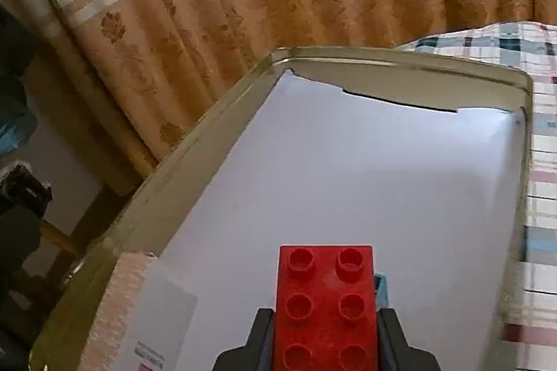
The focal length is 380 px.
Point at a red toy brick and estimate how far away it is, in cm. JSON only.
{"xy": [323, 365], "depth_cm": 10.0}
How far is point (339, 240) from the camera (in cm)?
20.5
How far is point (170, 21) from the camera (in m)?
0.72
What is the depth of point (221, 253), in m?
0.22
